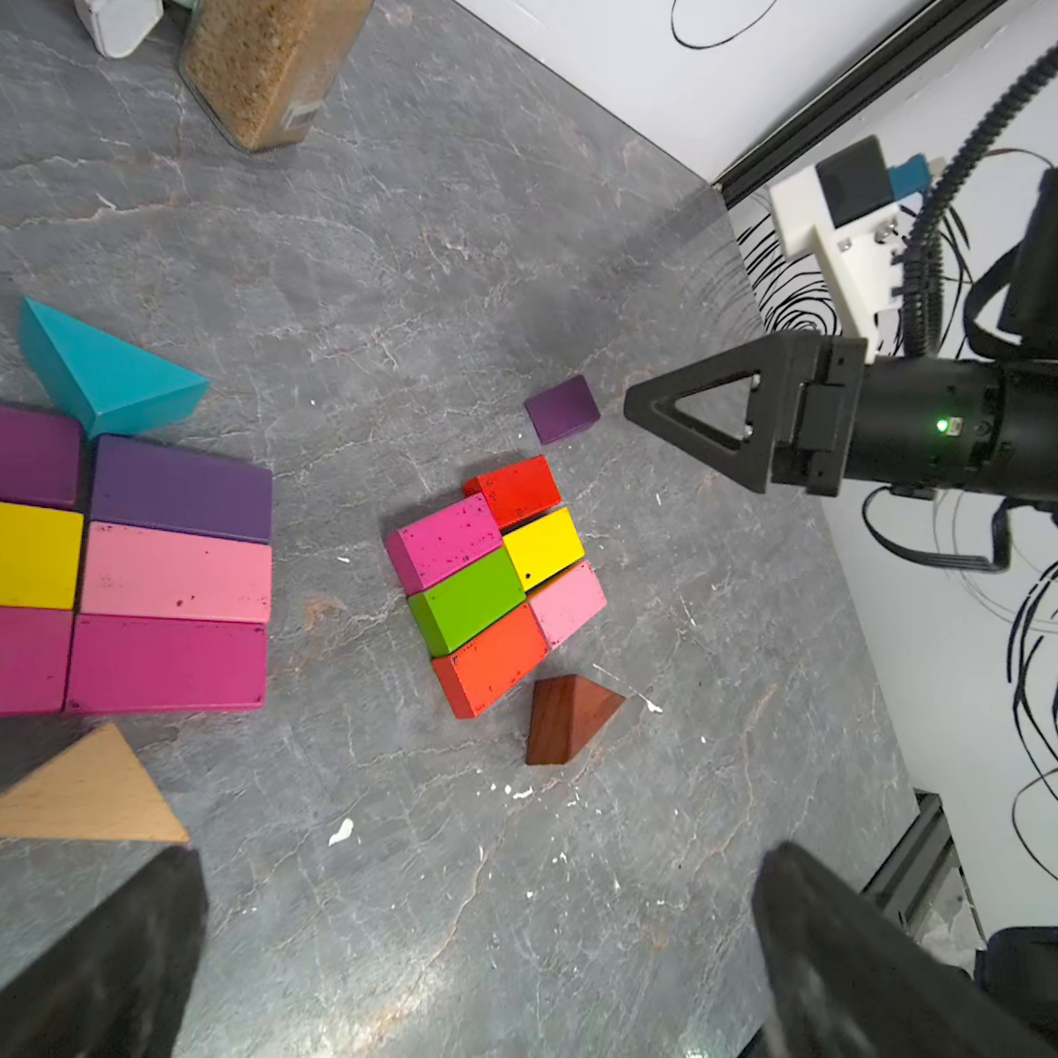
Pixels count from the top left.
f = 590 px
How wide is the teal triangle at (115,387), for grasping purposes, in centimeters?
2.9 centimeters wide.
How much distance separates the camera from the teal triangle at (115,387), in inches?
Its depth is about 7.7 inches.
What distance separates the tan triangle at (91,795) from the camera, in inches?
It's about 6.4 inches away.
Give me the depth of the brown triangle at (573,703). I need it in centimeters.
It's about 29.2 centimeters away.
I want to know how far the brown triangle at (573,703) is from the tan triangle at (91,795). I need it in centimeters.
approx 20.1 centimeters
